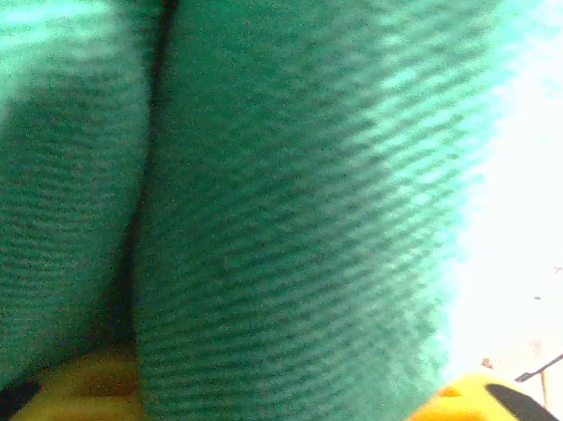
the pants at (294,205) lateral position vs fingertips (centimeters; count right as positive):
+0.4
Own-frame vertical gripper shift toward the pants at (294,205):
up
the pants at (294,205) distance from viewpoint (centimeters):
4.7
